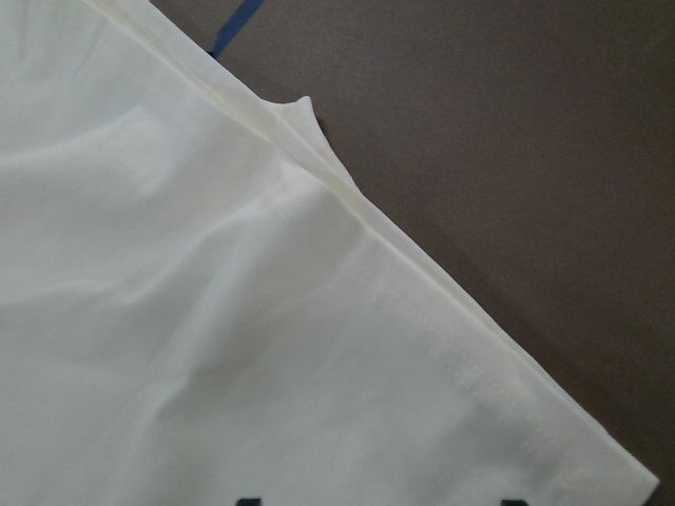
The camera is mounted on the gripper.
Question: Tell me the distance from the viewpoint to the spot at 563,45.
Options: 183 mm | 124 mm | 395 mm | 269 mm
Answer: 183 mm

Question: Estimate how far the spot at 240,162 lies from the spot at 587,58 in the physical scene.
Options: 139 mm | 33 mm | 16 mm | 67 mm
Answer: 139 mm

Question: distance camera the spot at 240,162
Options: 343 mm | 206 mm | 123 mm | 571 mm
Answer: 206 mm

Question: Is the distance from the camera to the spot at 556,249 greater than the distance to the spot at 44,459?
Options: Yes | No
Answer: No

Question: Say which is more distant from the camera: the spot at 571,484 or the spot at 587,58.
Options: the spot at 571,484 | the spot at 587,58
Answer: the spot at 587,58

